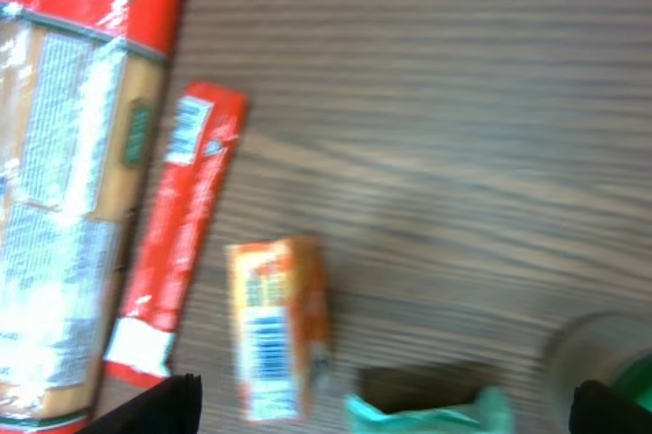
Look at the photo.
How much should the hand move up or down, in its own frame, to line up with the small red packet at (211, 105)?
A) 4.1 centimetres up
B) 4.1 centimetres down
A)
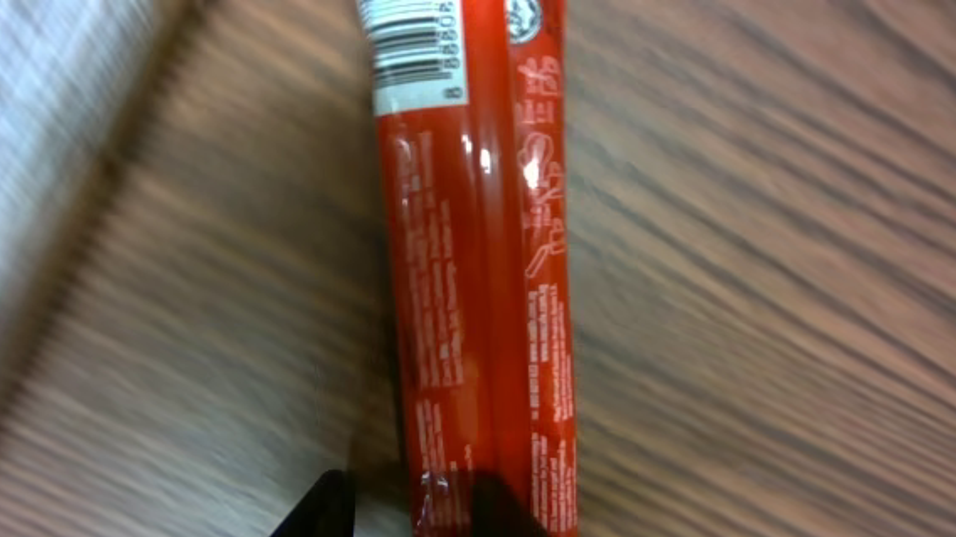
How much should the hand move up or down, in its own frame, to line up with the orange pack at (468, 108)?
A) 6.3 centimetres down
B) 6.3 centimetres up
B)
